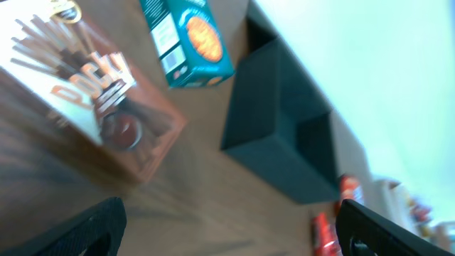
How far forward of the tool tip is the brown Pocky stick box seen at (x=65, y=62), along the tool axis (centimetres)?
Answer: 9.3 cm in the pointing direction.
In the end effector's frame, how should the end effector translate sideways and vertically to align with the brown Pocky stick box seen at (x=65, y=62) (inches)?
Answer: Move the gripper 4.5 in left and 1.7 in up.
